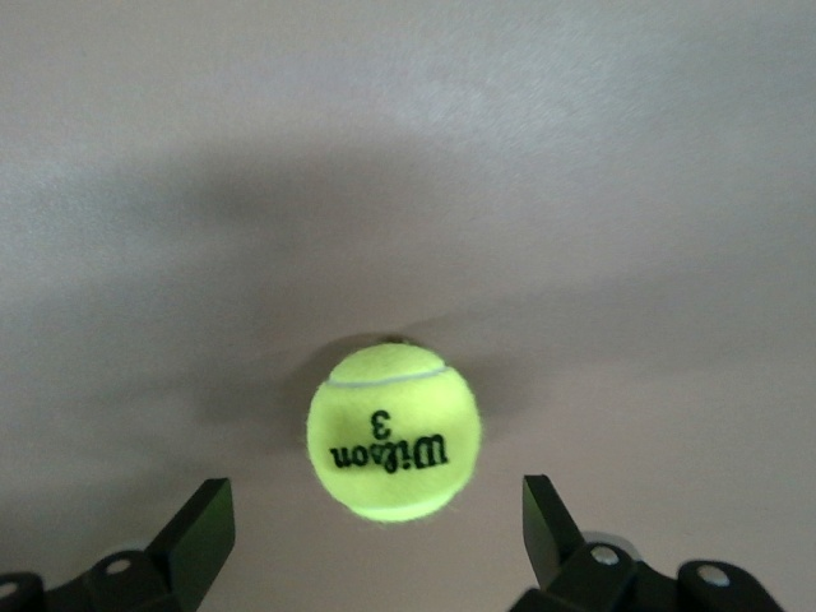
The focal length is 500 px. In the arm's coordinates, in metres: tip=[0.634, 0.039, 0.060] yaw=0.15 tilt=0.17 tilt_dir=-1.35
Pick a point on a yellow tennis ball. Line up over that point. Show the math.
Yellow tennis ball: pixel (394, 427)
Spot straight below the gripper: (379, 474)
Error right in the image ≈ 0.005 m
Error up in the image ≈ 0.015 m
Image right, in the arm's axes = (cos(yaw), sin(yaw)) = (cos(0.15), sin(0.15)) = (0.989, 0.149)
Image up, in the arm's axes = (-sin(yaw), cos(yaw)) = (-0.149, 0.989)
Move = error right · image right + error up · image up = 0.005 · (0.989, 0.149) + 0.015 · (-0.149, 0.989) = (0.003, 0.016) m
New position = tip + move = (0.634, 0.039) + (0.003, 0.016) = (0.637, 0.055) m
Distance to move = √(0.003² + 0.016²) = 0.016 m
Lined up to begin with (within 0.02 m)? 0.016 < 0.02, so yes
